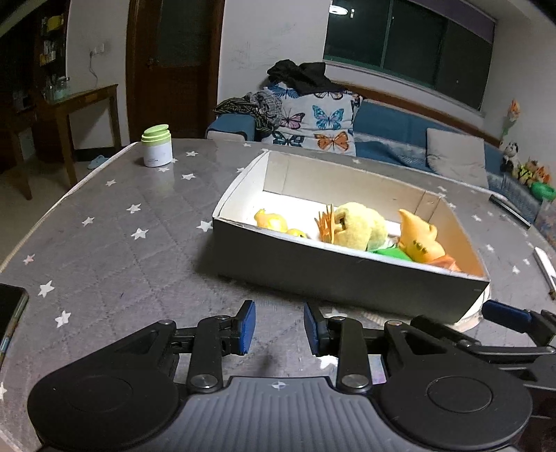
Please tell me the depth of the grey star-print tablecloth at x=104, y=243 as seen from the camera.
Measured from the camera, the grey star-print tablecloth at x=104, y=243 is 10.9 inches away.
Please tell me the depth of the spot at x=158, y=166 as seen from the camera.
Measured from the camera, the spot at x=158, y=166 is 18.2 inches away.
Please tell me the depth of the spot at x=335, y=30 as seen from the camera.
Measured from the camera, the spot at x=335, y=30 is 72.3 inches away.
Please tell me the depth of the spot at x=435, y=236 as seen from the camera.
Measured from the camera, the spot at x=435, y=236 is 11.2 inches away.
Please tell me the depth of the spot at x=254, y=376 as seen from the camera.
Measured from the camera, the spot at x=254, y=376 is 7.3 inches away.
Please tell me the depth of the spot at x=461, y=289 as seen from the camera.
Measured from the camera, the spot at x=461, y=289 is 8.1 inches away.
